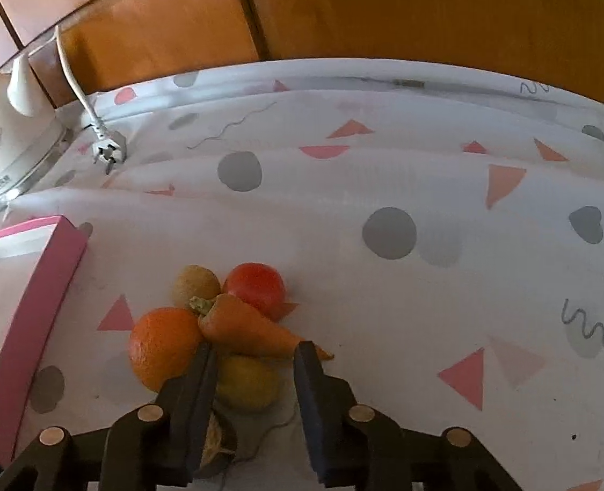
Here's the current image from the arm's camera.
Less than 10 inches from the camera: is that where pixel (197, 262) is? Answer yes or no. Yes
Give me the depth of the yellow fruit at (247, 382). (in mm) Approximately 119 millimetres.
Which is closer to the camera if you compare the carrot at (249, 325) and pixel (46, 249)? Closer: the carrot at (249, 325)
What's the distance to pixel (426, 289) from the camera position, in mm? Maybe 152 millimetres.
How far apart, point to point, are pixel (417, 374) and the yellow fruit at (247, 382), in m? Around 0.072 metres.
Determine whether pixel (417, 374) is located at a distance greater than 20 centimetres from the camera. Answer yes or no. No
